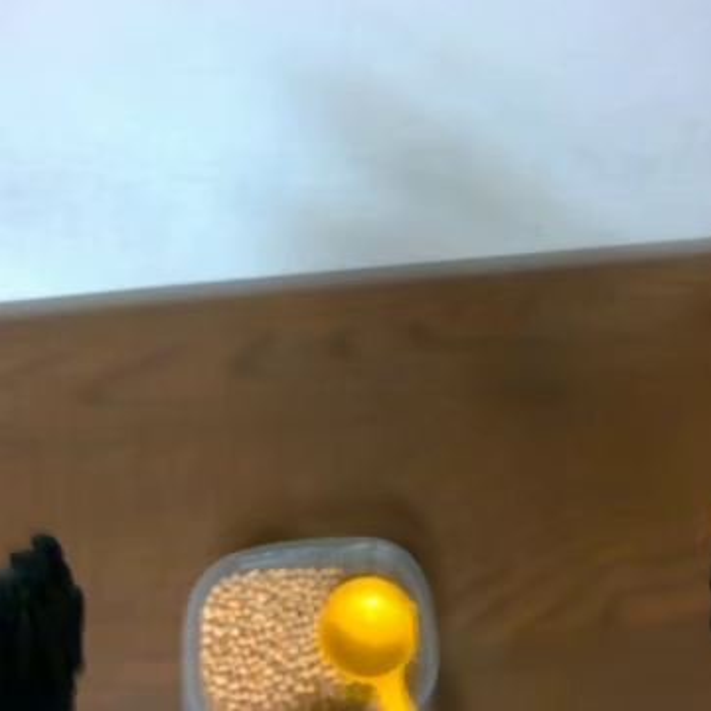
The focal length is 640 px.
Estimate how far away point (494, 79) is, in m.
0.481
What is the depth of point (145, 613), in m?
0.483
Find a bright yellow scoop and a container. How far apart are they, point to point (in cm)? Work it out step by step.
Bright yellow scoop: at (370, 611), depth ≈ 43.3 cm
Container: at (366, 555), depth ≈ 45.0 cm
Gap across the image ≈ 3.2 cm
Depth gap = 45.0 − 43.3 = 1.7 cm
Straight-line distance = √(gap across the image² + depth gap²) = √(3.2² + 1.7²) = 3.6 cm
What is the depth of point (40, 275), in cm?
58.5
